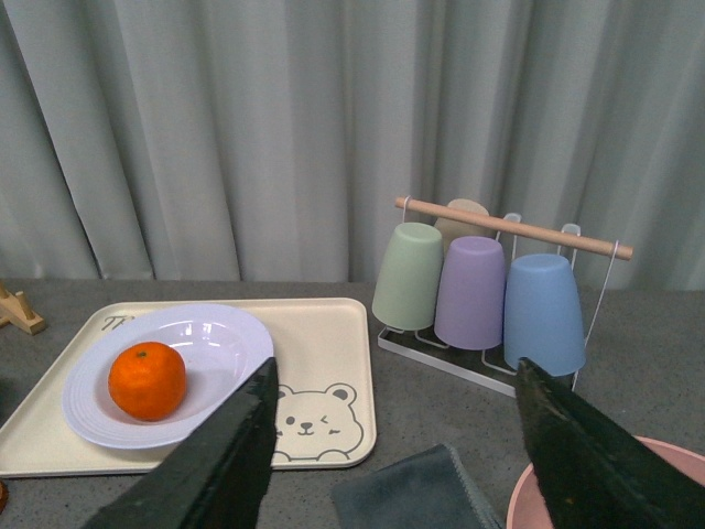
[request] Is it the spot at pixel (x=99, y=195) or the spot at pixel (x=399, y=50) that's farther from the camera?
[reply] spot at pixel (x=99, y=195)
[request] distance from camera to the spot at pixel (x=199, y=186) (cm)? Number only.
[reply] 62.2
[request] I wonder if the spot at pixel (x=507, y=503) is further away from the camera than the spot at pixel (x=154, y=173). Return a boolean.
[reply] false
[request] Measure how far the spot at pixel (x=605, y=226) and the spot at pixel (x=399, y=50) are from each other. (Unit: cm) Number only.
[reply] 40.4
[request] What is the distance between the camera and the spot at pixel (x=431, y=185) (cm)? Number only.
[reply] 65.1
